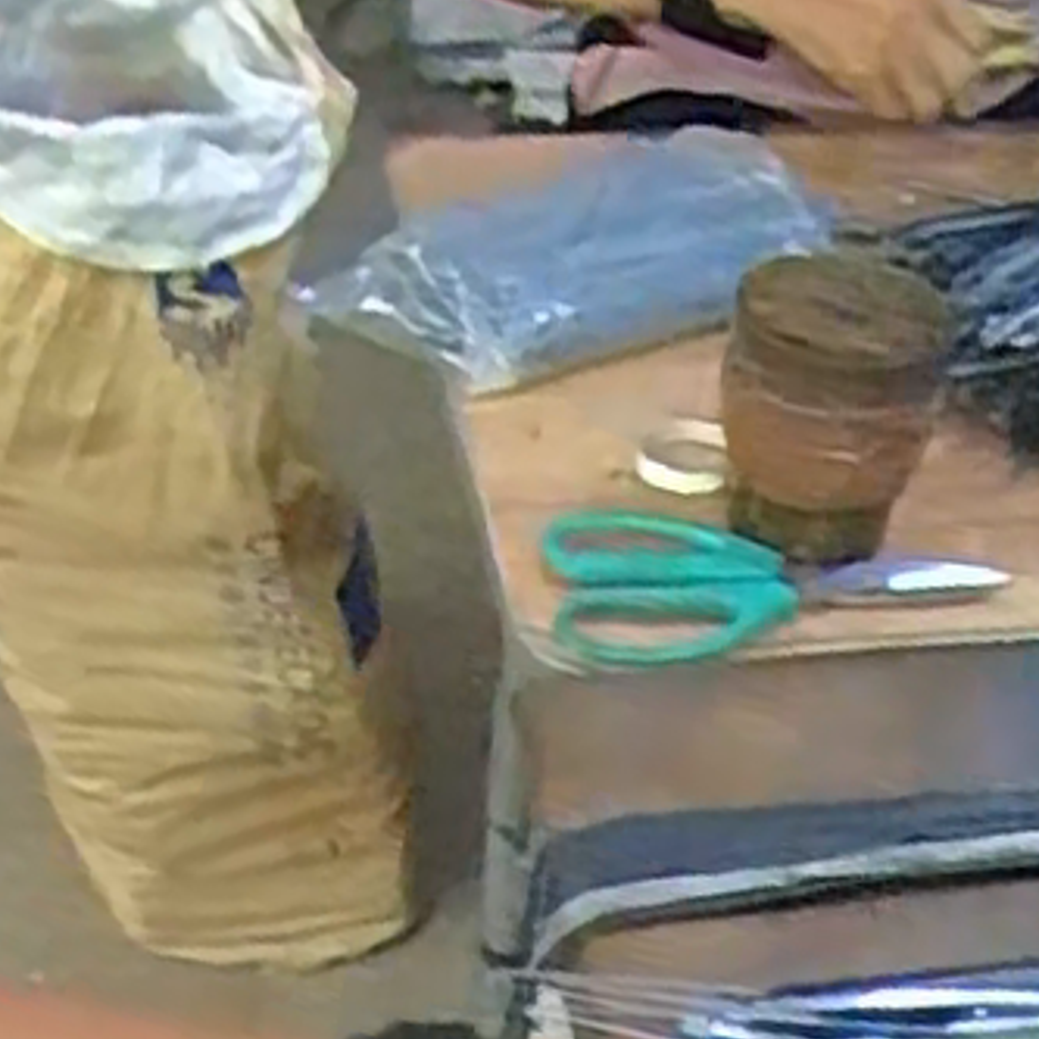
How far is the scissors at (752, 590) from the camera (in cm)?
73.3
